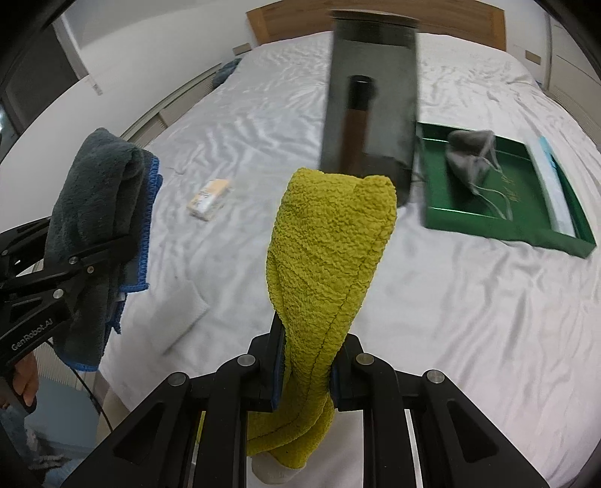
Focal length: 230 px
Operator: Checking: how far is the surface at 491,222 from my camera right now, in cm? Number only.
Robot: 21.3
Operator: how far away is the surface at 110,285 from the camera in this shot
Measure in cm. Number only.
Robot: 11.3
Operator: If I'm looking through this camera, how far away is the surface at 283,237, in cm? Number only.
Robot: 9.4
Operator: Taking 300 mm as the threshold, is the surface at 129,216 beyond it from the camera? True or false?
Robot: False
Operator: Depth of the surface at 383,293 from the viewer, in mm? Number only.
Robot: 238
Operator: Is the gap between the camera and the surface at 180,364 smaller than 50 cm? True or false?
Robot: True
